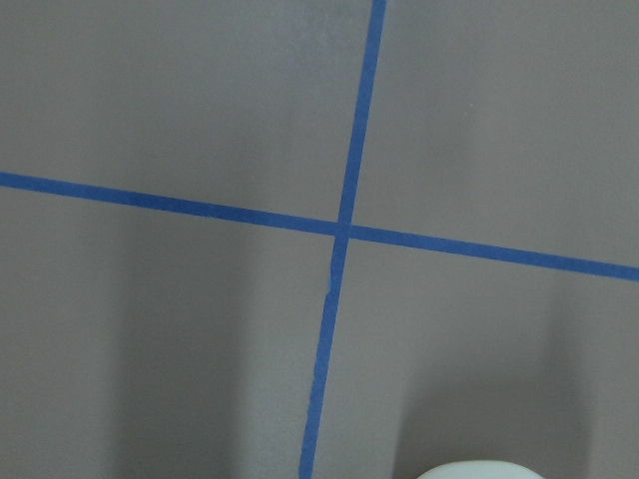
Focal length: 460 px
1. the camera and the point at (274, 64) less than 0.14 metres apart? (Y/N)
N
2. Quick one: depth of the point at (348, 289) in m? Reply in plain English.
The depth is 0.333 metres.
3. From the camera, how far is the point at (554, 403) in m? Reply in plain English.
Maybe 0.341 metres.
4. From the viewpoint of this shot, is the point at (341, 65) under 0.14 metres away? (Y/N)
N
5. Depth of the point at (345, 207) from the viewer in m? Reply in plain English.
0.332 metres from the camera.
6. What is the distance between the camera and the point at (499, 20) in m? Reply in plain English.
About 0.332 metres.
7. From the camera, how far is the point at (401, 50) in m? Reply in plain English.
It's about 0.330 metres away.
